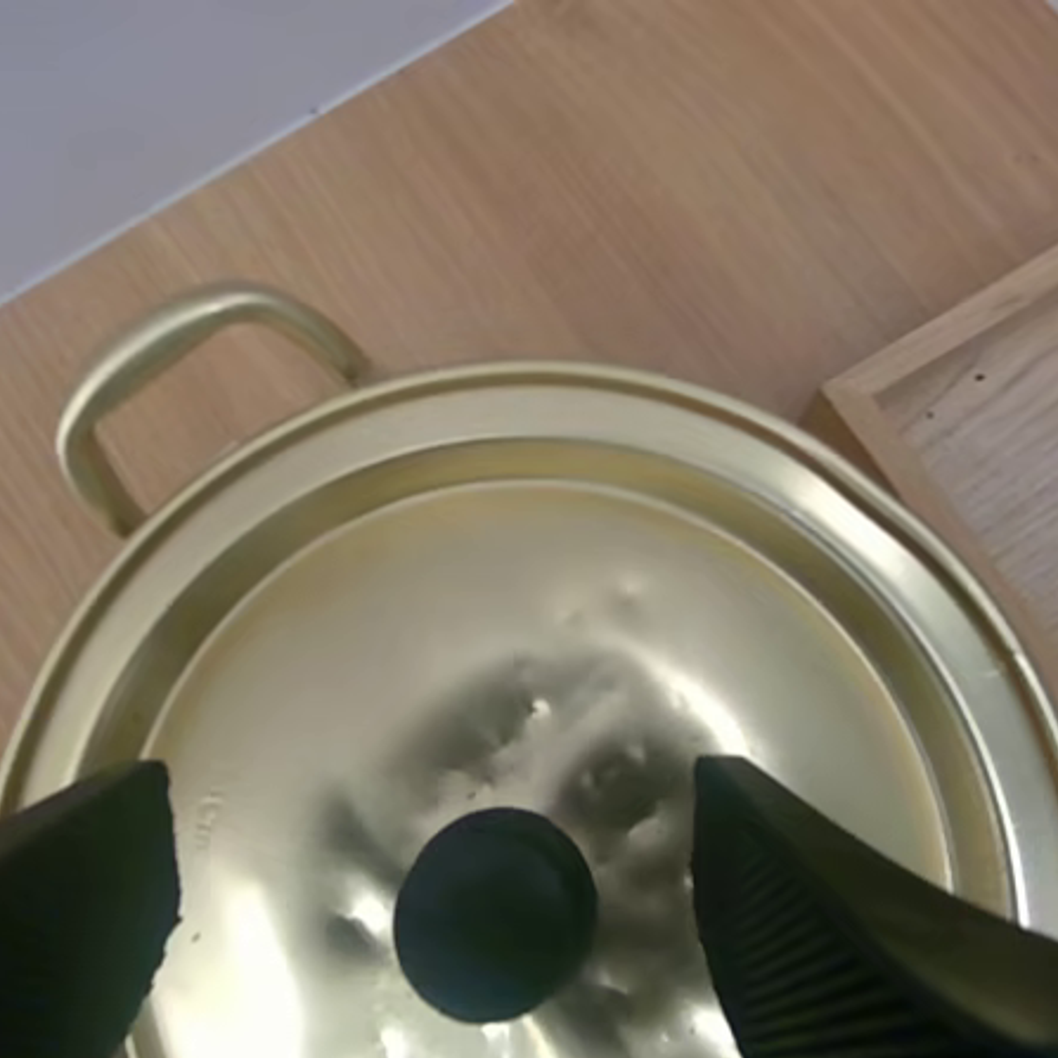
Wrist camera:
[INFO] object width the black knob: 1.1 in
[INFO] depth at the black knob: 4.6 in
